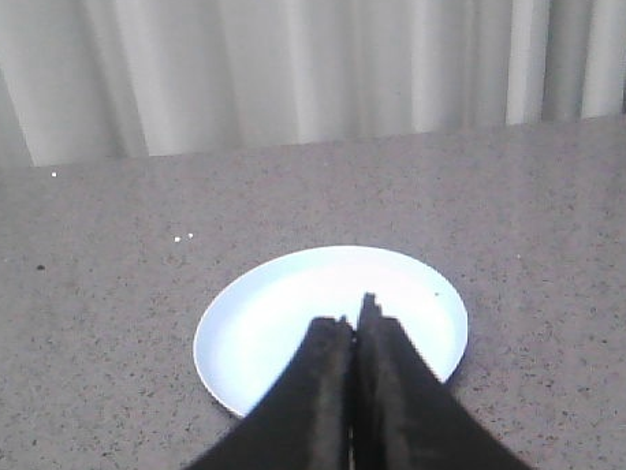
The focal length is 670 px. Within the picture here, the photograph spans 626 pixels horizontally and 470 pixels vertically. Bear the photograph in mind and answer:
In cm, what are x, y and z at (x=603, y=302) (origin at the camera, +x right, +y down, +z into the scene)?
(21.0, 4.9, 47.5)

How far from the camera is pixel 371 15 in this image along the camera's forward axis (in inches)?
27.84

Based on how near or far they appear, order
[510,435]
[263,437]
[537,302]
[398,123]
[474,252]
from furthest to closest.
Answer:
1. [398,123]
2. [474,252]
3. [537,302]
4. [510,435]
5. [263,437]

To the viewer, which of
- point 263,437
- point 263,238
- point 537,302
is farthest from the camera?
point 263,238

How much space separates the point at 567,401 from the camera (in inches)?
15.98

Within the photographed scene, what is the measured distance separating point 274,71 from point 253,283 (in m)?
0.306

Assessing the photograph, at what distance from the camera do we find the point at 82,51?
74.4 centimetres

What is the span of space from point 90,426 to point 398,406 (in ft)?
1.302

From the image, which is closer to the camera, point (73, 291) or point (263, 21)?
point (73, 291)

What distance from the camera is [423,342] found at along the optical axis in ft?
1.527

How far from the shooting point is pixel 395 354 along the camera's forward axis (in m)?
0.104

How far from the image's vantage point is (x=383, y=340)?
4.28 inches

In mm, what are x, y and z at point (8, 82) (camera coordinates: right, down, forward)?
(-324, -164, 741)

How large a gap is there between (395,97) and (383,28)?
0.262 ft

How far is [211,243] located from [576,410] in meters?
0.341

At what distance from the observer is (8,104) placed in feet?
2.521

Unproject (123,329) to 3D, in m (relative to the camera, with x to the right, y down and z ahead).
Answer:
(-0.142, 0.071, 0.520)

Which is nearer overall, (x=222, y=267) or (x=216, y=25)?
(x=222, y=267)

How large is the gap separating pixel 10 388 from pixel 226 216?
24.0 cm

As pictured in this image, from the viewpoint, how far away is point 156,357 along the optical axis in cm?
49.0

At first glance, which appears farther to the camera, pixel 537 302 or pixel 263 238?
pixel 263 238

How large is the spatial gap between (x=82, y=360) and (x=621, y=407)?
0.362m

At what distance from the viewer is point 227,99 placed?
0.764 metres
